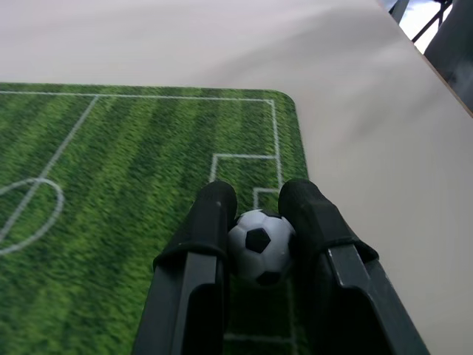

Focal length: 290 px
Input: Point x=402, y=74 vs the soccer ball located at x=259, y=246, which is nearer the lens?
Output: the soccer ball located at x=259, y=246
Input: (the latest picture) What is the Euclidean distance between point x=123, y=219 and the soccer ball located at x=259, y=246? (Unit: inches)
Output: ~2.3 inches
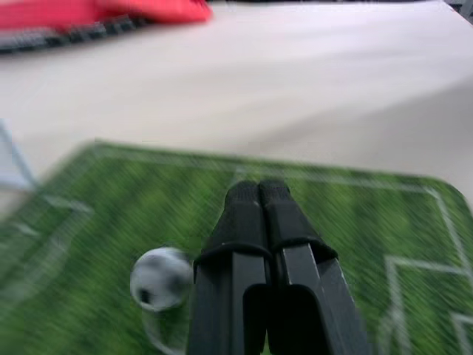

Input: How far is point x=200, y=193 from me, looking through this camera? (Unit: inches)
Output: ~6.5 inches
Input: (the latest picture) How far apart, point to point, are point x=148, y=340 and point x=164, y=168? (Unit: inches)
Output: ~4.3 inches
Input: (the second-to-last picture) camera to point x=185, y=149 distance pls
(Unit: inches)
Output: ~5.5 inches
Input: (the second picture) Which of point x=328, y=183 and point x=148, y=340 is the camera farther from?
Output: point x=328, y=183
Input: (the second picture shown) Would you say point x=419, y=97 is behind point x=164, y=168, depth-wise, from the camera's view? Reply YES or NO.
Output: YES
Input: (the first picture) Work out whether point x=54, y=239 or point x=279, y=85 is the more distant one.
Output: point x=279, y=85
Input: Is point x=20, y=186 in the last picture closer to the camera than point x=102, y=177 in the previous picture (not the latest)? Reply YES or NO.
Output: NO
